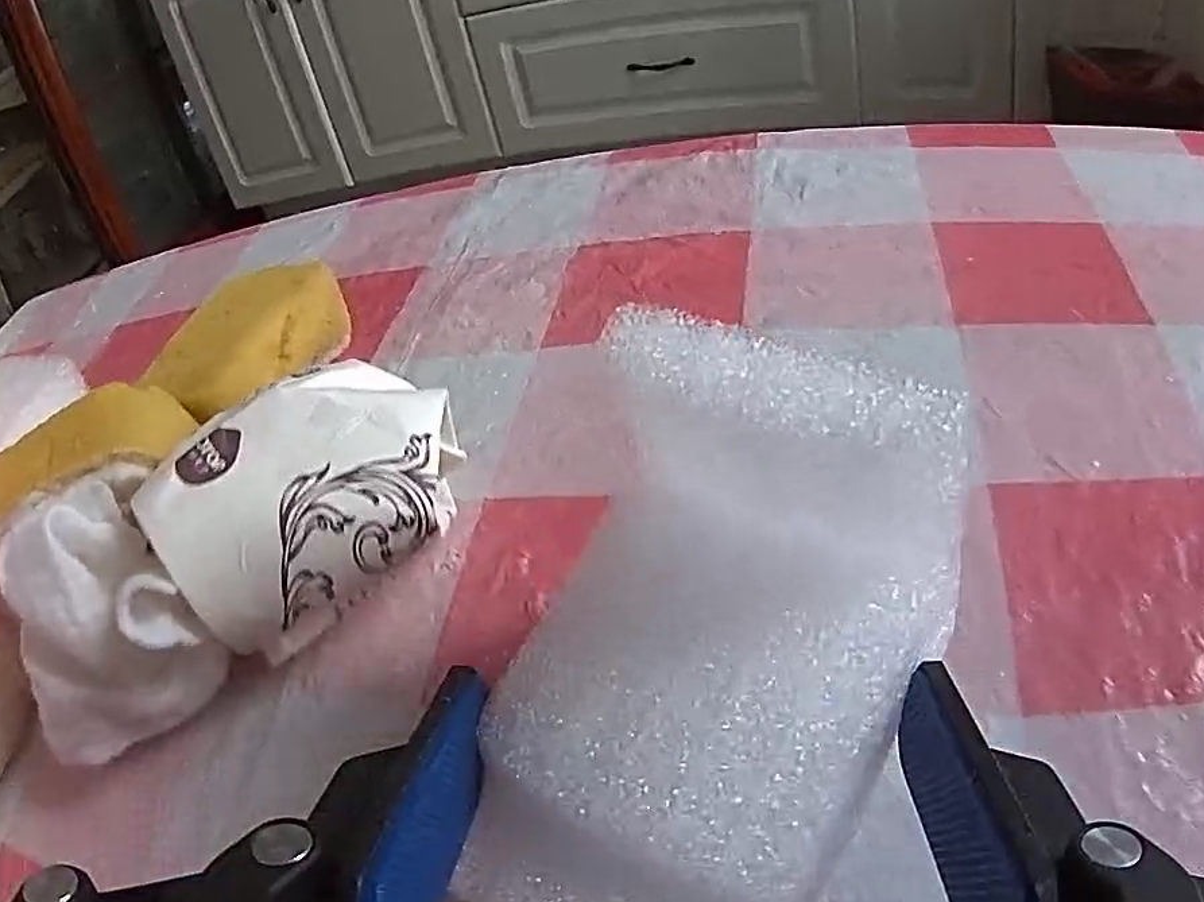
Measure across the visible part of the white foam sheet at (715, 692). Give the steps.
Physical size: about 5.2 cm
Endpoints: (530, 640), (887, 741)
Size in the image = sqrt((887 - 530)^2 + (741 - 640)^2) = 371 px
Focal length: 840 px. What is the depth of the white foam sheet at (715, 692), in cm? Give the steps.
Distance = focal length * physical size / size in the image = 840 * 5.2 / 371 = 11.8 cm
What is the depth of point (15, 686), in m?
0.16
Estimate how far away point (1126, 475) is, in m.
0.17
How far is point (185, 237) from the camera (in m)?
1.83
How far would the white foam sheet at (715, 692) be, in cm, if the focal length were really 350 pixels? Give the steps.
Distance = focal length * physical size / size in the image = 350 * 5.2 / 371 = 4.9 cm
